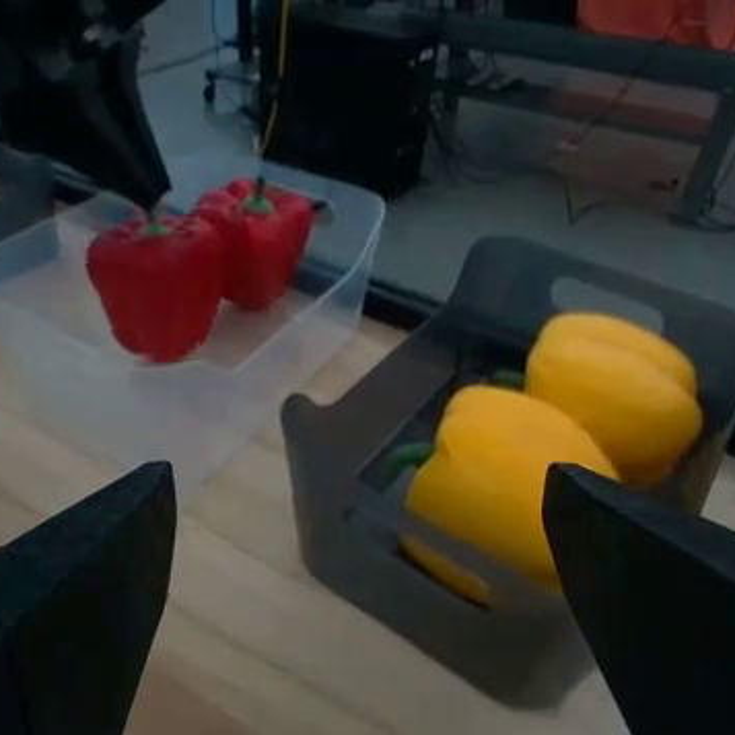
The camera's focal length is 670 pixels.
- How far to go forward till I'm level with the dark bin at pixel column 330, row 484?
- Approximately 11.0 cm.
- I need to line up with the dark bin at pixel column 330, row 484. How far sideways?
- About 0.2 cm left, I think.
